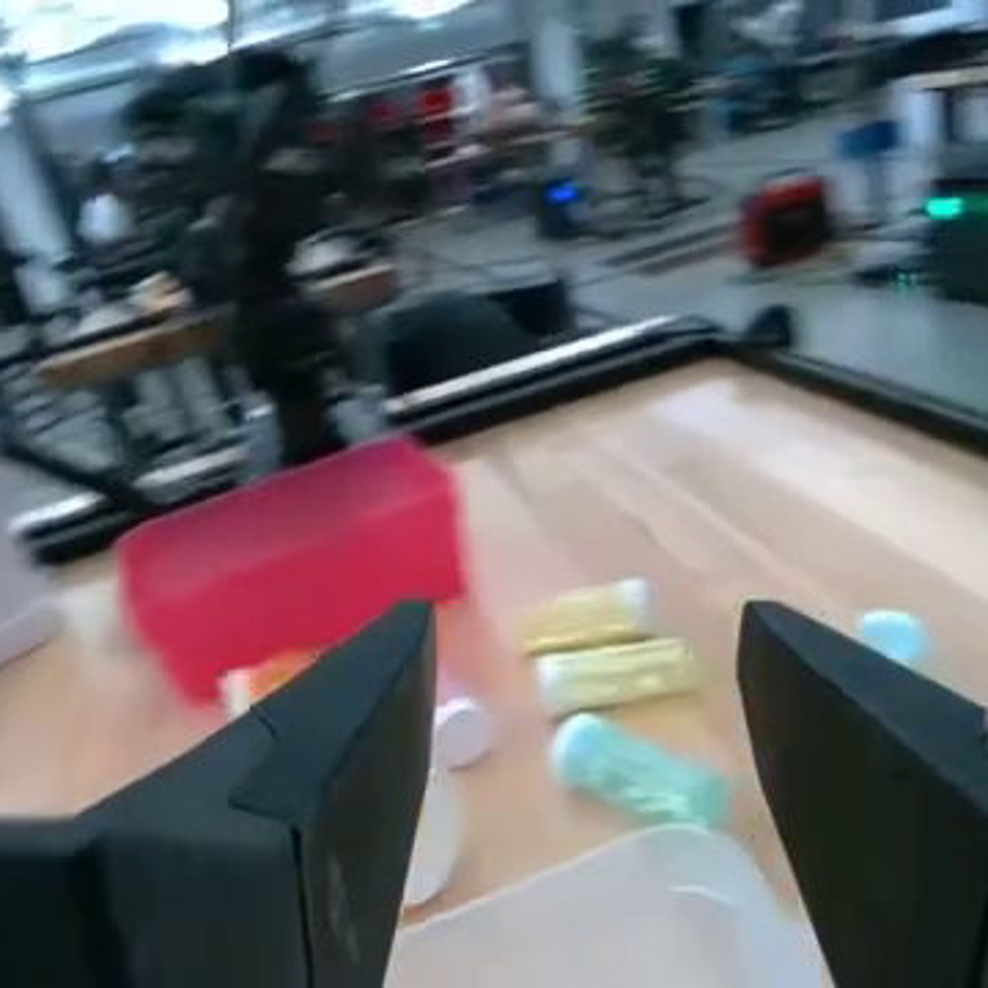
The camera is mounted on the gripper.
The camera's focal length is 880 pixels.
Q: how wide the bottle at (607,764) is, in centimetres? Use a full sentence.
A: The bottle at (607,764) has a width of 2.4 centimetres.
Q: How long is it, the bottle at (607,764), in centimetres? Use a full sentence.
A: Measured along its longest side, the bottle at (607,764) is about 6.7 centimetres.
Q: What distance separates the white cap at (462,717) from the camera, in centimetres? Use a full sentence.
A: The depth of the white cap at (462,717) is 36.0 centimetres.
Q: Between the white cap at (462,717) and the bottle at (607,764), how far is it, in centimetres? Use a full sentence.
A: The distance separating the bottle at (607,764) and the white cap at (462,717) is roughly 7.0 centimetres.
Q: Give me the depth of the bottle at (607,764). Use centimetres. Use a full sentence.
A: The bottle at (607,764) has a depth from the camera of 31.7 centimetres.
